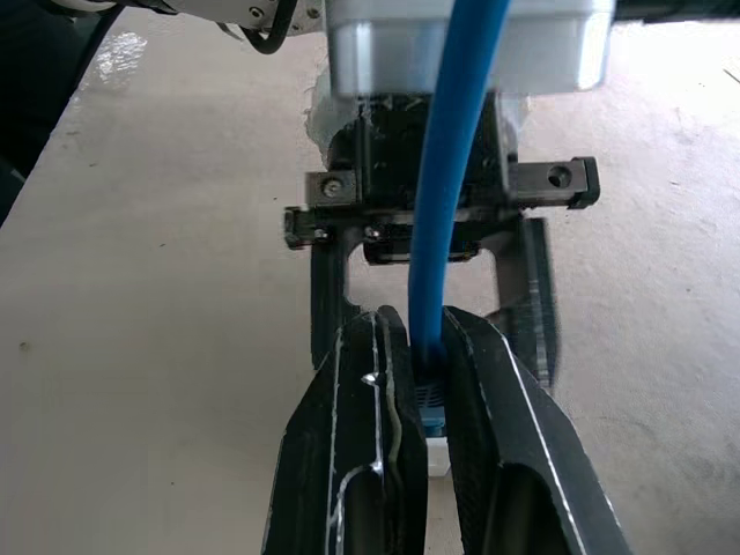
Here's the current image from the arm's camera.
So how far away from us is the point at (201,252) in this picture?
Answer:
0.189 meters.
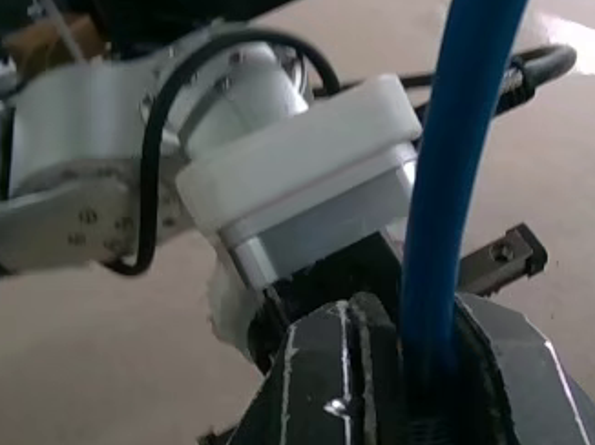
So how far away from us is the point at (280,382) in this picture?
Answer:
0.071 meters.
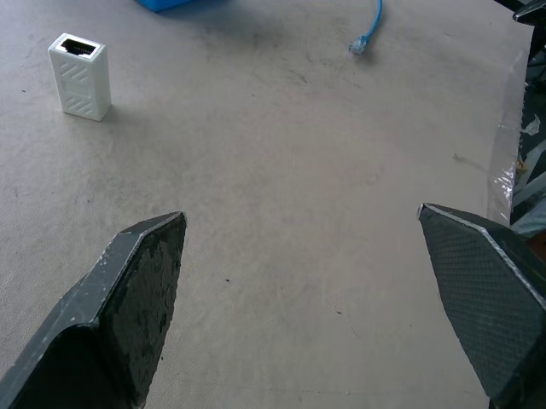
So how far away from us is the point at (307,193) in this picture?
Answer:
0.203 meters.
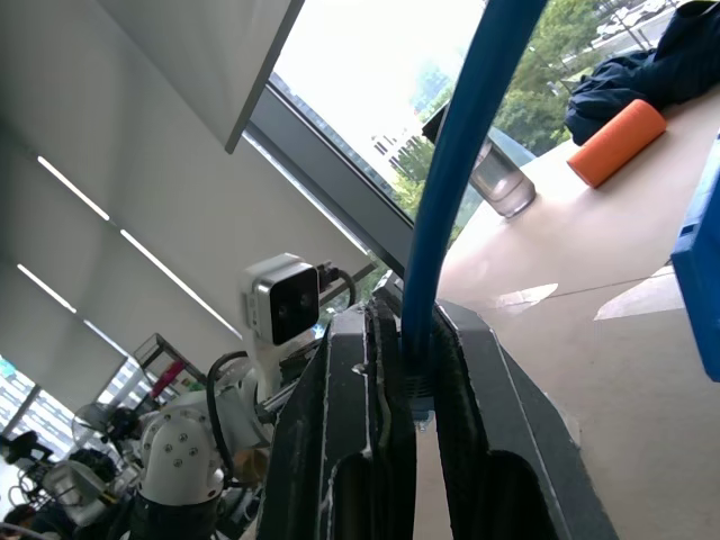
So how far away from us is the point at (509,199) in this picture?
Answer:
0.718 meters.
